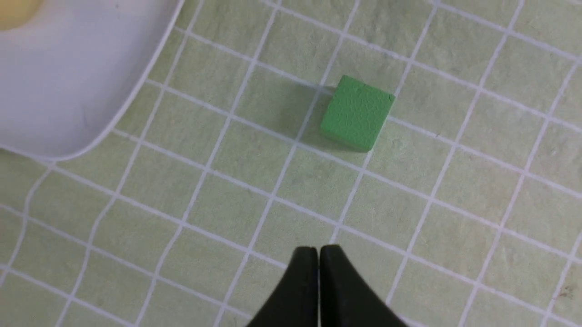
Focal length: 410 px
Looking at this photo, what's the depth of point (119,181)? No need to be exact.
About 11 inches
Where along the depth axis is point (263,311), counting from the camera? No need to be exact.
About 3 inches
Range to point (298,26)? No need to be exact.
About 11 inches
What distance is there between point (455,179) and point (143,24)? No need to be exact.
About 9 inches
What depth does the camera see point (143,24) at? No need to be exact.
About 11 inches
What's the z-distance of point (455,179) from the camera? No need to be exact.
About 11 inches
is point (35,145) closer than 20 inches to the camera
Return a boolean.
True
